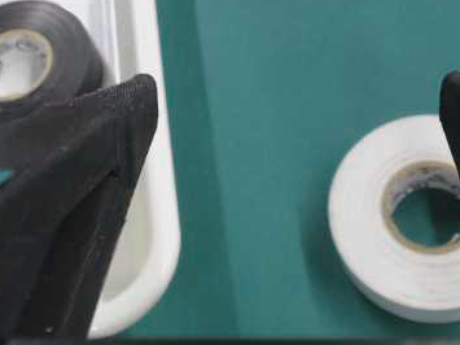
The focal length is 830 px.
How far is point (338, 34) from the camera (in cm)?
37.4
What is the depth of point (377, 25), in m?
0.373
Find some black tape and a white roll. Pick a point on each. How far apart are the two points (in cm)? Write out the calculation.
Black tape: pixel (75, 73), depth: about 35.8 cm
White roll: pixel (420, 283), depth: about 29.1 cm
Gap in the image plane: about 15.6 cm
Depth gap = 35.8 - 29.1 = 6.7 cm
Distance = sqrt(gap in the image plane^2 + depth gap^2) = sqrt(15.6^2 + 6.7^2) = 17.0 cm
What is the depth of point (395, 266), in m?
0.296
